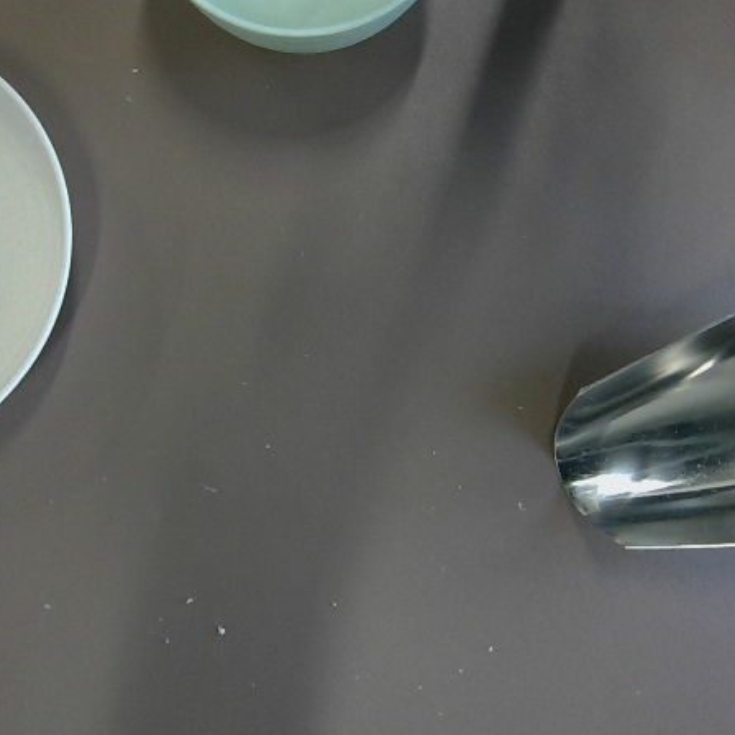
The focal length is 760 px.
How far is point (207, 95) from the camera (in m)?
0.363
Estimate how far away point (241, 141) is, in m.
0.360
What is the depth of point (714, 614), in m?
0.331
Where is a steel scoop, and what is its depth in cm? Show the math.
Position in the image: (714, 443)
Opposite edges: (702, 330), (712, 545)
Apparent size = sqrt((712 - 702)**2 + (545 - 330)**2) = 215 px
Real size ~ 9.2 cm
Distance = focal length * real size / apparent size = 760 * 9.2 / 215 = 32.5 cm
